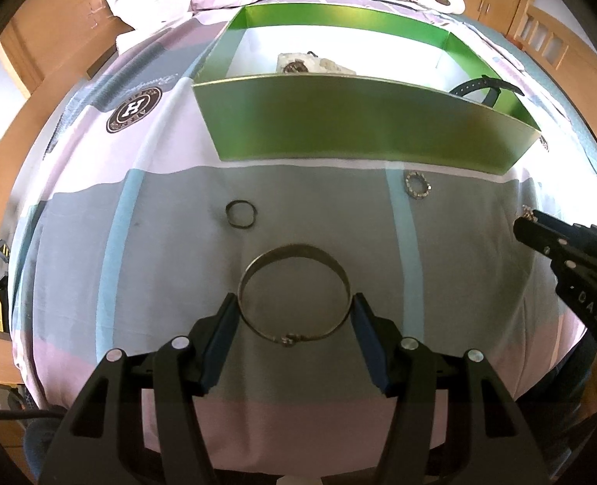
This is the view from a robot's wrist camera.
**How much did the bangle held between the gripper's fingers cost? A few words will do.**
Can't tell from the photo.

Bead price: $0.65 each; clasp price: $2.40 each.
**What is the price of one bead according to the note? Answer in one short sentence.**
One bead costs $0.65.

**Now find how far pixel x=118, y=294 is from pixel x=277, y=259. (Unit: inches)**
4.6 inches.

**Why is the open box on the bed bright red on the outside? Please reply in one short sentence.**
The box is actually green on the outside, not red.

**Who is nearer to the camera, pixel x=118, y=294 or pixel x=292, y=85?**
Pixel x=292, y=85.

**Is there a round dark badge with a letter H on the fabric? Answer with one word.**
Yes

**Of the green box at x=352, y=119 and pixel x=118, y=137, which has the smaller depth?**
The green box at x=352, y=119.

